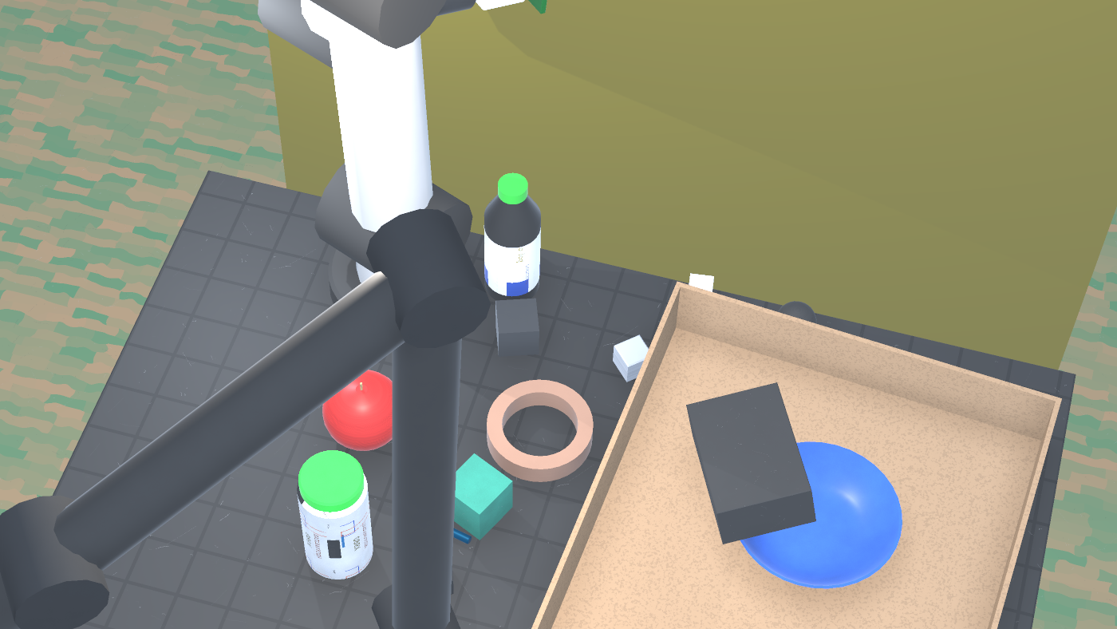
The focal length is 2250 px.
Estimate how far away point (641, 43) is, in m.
2.430
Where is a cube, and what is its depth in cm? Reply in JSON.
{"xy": [629, 357], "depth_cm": 228.7}
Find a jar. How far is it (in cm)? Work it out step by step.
Position in the image: (335, 515)
Opposite edges: (301, 519), (368, 510)
Apparent size = √((368 − 301)² + (519 − 510)²) = 68 px
Physical size ≈ 6.3 cm
Depth = focal length × physical size / apparent size = 2250 × 6.3 / 68 = 208.5 cm
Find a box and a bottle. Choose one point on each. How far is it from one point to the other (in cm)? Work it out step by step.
Box: pixel (751, 463), depth ≈ 214.0 cm
Bottle: pixel (512, 241), depth ≈ 227.1 cm
Offset across the image ≈ 31.5 cm
Depth offset = 227.1 − 214.0 = 13.1 cm
Straight-line distance = √(offset across the image² + depth offset²) = √(31.5² + 13.1²) = 34.1 cm
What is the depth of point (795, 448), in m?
2.143
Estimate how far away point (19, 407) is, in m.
3.045
